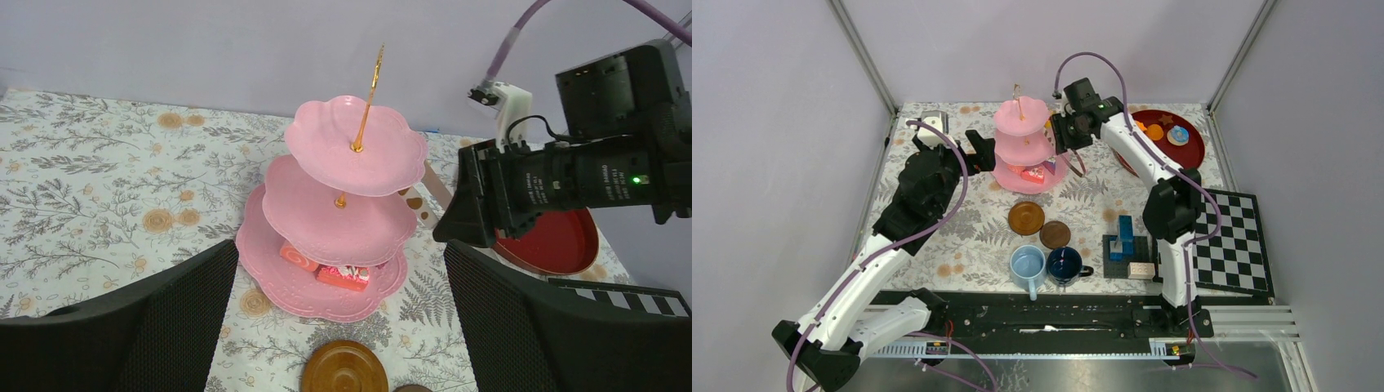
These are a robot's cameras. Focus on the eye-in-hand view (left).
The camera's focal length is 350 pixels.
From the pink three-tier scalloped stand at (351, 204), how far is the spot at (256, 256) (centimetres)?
Around 15.1 cm, point to point.
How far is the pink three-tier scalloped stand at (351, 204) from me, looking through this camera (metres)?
0.465 m or so.
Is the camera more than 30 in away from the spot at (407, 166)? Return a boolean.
False
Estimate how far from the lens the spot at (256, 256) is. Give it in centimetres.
It's about 48.5 cm away.
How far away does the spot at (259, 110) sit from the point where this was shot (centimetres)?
Around 66.8 cm.
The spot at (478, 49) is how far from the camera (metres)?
Depth: 0.640 m.
